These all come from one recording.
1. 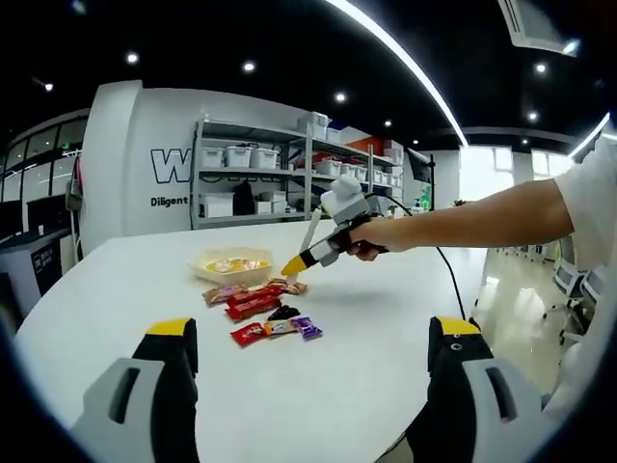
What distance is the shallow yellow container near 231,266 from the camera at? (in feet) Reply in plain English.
It's 1.4 ft away.

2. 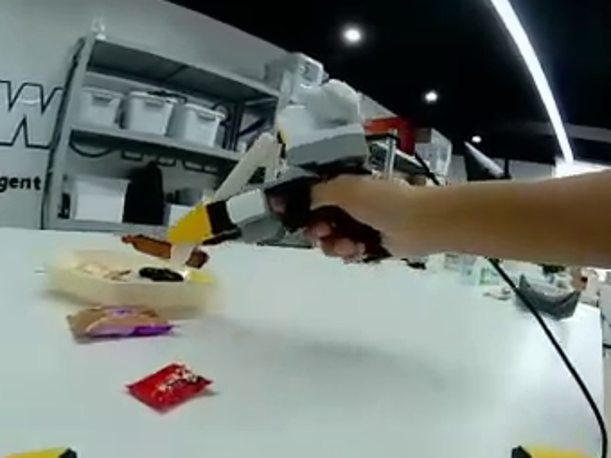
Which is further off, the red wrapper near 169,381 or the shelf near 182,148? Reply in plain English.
The shelf sits farther back.

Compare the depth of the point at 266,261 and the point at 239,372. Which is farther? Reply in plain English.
The point at 266,261 is further.

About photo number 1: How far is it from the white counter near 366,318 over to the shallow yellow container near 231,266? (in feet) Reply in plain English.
~1.0 ft

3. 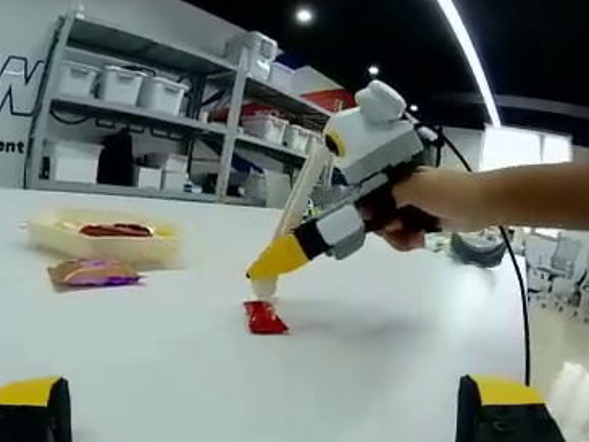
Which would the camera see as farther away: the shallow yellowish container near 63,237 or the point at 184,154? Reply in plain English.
The point at 184,154 is deeper.

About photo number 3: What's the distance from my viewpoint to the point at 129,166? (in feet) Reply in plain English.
That's 7.9 ft.

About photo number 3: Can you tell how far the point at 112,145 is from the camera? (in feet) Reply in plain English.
It's about 7.6 ft away.

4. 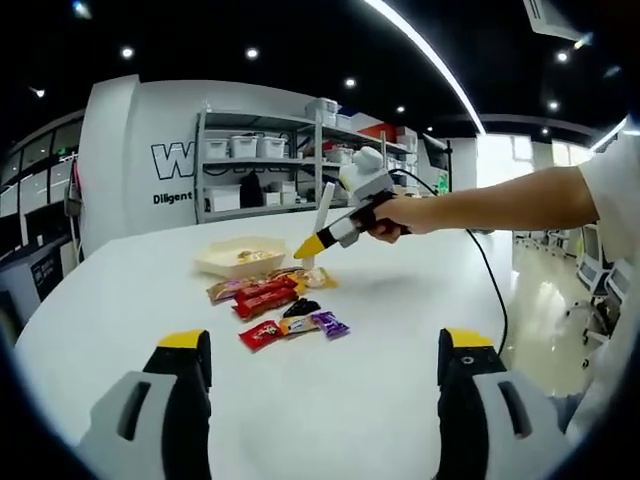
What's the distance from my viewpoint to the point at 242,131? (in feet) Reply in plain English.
I'd estimate 7.9 ft.

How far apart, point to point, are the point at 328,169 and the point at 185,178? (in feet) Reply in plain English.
Around 6.8 ft.

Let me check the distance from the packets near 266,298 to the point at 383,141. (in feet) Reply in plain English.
Best guess: 11.9 ft.

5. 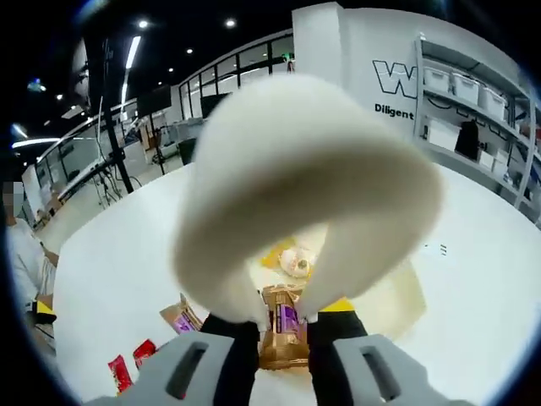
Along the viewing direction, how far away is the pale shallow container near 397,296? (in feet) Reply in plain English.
It's 0.5 ft away.

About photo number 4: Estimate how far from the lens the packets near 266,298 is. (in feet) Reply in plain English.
Approximately 0.9 ft.

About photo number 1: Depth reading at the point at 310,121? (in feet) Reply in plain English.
It's roughly 8.9 ft from the lens.

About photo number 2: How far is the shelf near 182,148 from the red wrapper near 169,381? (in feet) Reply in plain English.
About 7.3 ft.

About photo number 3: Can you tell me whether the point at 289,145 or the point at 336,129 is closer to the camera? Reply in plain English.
The point at 336,129 is the nearer one.

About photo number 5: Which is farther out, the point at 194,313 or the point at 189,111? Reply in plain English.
It would be the point at 189,111.

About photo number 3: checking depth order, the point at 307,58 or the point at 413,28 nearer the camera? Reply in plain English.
The point at 413,28 is in front.

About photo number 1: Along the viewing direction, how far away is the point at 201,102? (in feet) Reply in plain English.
About 7.1 ft.

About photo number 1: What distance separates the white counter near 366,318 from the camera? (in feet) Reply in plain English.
That's 0.9 ft.

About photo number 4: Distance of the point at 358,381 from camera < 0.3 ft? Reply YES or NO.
NO

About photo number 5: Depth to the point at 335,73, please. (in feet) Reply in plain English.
The depth is 5.4 ft.

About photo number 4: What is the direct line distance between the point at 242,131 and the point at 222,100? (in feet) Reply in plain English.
They're about 2.0 ft apart.

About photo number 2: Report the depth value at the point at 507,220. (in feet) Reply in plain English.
Its depth is about 0.9 ft.

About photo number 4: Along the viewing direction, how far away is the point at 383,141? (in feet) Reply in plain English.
Approximately 10.6 ft.

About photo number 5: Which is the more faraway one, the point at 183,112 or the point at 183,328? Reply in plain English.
The point at 183,112, it's more distant.

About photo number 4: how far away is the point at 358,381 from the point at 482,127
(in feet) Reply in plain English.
About 17.7 ft, straight-line.

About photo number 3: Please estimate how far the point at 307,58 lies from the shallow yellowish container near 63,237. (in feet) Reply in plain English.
Estimated: 14.1 ft.

